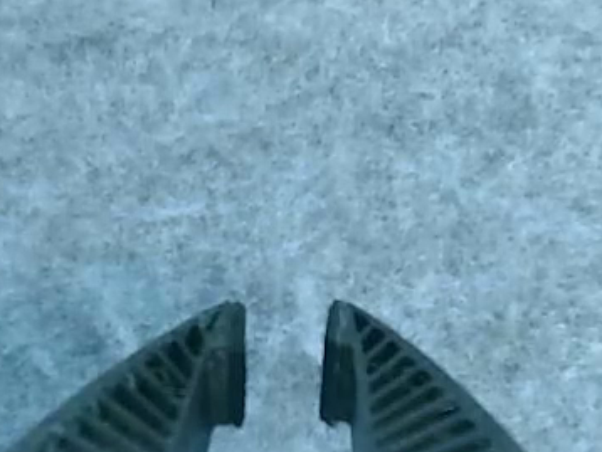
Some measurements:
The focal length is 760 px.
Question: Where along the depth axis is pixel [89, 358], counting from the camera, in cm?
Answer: 15.4

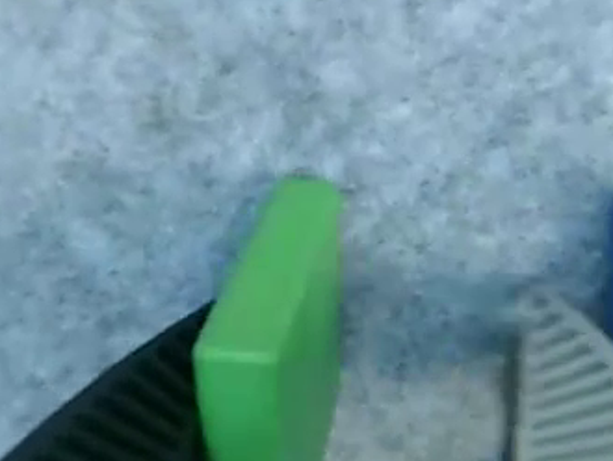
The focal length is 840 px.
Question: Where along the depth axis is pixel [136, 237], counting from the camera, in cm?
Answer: 11.5

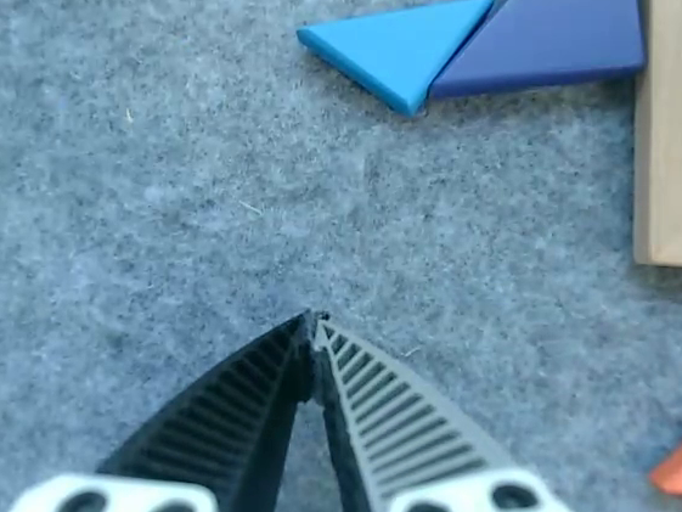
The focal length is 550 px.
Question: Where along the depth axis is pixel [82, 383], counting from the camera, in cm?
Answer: 14.0

